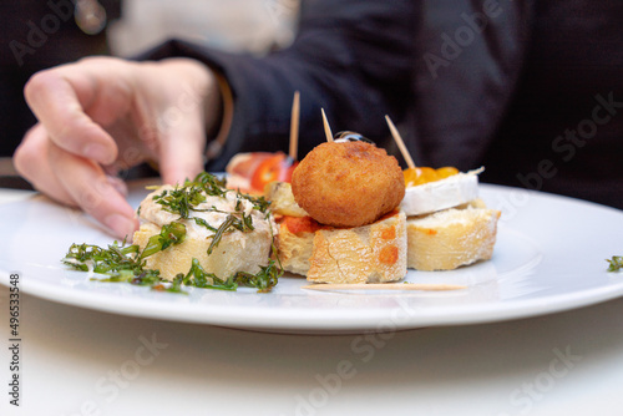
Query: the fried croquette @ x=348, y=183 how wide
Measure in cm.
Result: 4.5
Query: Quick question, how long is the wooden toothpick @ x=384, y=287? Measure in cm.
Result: 6.4
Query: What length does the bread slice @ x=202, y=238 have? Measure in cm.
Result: 5.4
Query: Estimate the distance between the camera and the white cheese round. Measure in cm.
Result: 39.5
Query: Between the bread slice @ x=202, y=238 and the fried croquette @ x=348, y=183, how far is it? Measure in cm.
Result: 6.1
